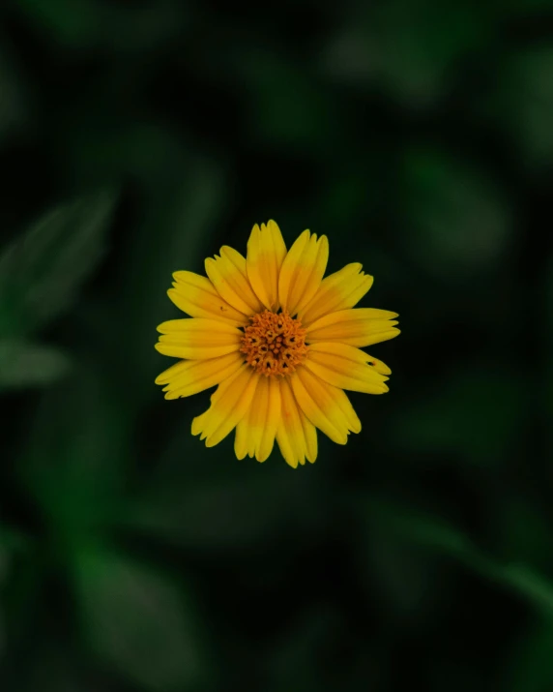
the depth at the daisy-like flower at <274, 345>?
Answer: ~4.5 in
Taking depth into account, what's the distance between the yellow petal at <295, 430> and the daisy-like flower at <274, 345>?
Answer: ~0.4 in
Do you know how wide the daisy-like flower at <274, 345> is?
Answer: ~1.0 in
